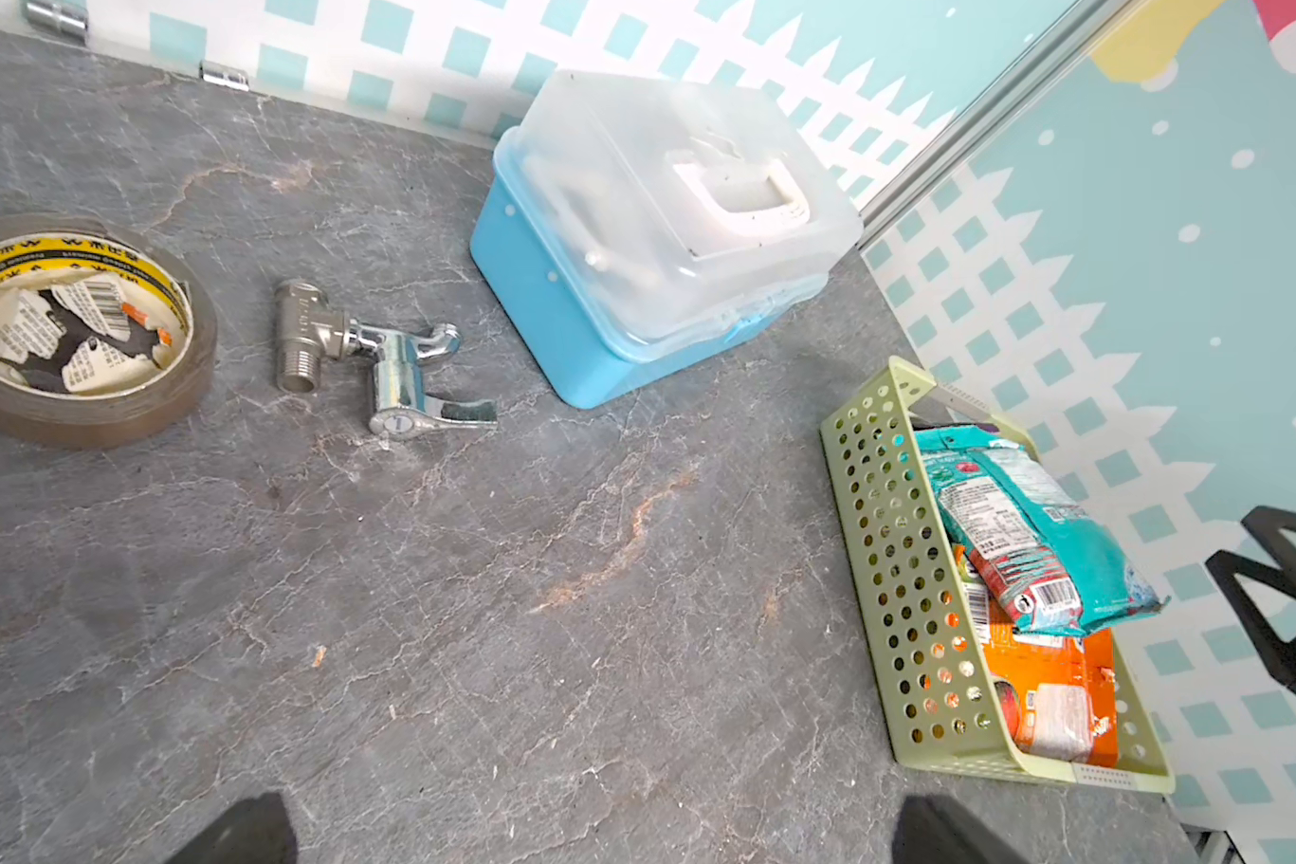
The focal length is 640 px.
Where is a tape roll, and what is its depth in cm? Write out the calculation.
Location: (7, 256)
Edge pixels: (50, 444), (72, 216)
Apparent size = √((72 - 50)² + (444 - 216)²) = 229 px
True size ≈ 10.0 cm
Depth = focal length · true size / apparent size = 640 · 10.0 / 229 = 27.9 cm
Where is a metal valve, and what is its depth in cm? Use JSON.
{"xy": [317, 332], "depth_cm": 32.1}
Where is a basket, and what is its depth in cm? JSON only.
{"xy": [910, 588], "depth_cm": 44.8}
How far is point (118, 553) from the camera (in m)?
0.255
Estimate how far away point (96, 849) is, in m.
0.215
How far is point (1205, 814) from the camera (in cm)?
64.1
